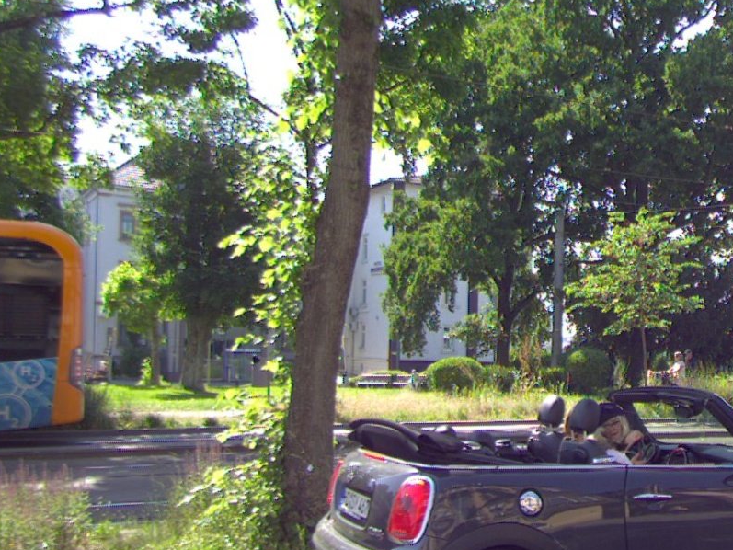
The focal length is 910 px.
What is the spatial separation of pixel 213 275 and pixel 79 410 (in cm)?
2760

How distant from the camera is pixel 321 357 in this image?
7311 millimetres

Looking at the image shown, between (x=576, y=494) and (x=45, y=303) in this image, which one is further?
(x=45, y=303)

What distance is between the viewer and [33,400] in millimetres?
14789

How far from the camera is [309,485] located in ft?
23.6

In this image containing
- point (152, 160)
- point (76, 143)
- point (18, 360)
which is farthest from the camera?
point (152, 160)

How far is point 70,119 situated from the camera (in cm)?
2381

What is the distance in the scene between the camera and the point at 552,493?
434 cm

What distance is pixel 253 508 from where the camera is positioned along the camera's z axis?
286 inches

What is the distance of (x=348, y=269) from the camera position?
7.38 metres

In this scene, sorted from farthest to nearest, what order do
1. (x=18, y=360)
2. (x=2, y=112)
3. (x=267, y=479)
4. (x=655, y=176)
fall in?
(x=655, y=176)
(x=2, y=112)
(x=18, y=360)
(x=267, y=479)

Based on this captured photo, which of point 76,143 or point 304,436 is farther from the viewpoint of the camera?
point 76,143

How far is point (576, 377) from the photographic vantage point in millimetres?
29032

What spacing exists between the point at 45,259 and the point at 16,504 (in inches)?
343

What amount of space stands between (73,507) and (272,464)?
1.44 meters

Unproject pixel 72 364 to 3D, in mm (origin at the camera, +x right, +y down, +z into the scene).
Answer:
(-4316, 1344, 14963)

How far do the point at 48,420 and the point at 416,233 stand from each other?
25.0m

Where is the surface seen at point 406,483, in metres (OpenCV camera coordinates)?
(0.19, 0.97, 4.41)

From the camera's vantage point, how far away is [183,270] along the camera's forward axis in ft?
139

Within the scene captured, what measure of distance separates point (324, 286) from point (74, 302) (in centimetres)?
884

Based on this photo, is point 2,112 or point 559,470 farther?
point 2,112

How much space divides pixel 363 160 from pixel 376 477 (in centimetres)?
339

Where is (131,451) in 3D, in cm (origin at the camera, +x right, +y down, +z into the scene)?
(-323, 243, 1374)
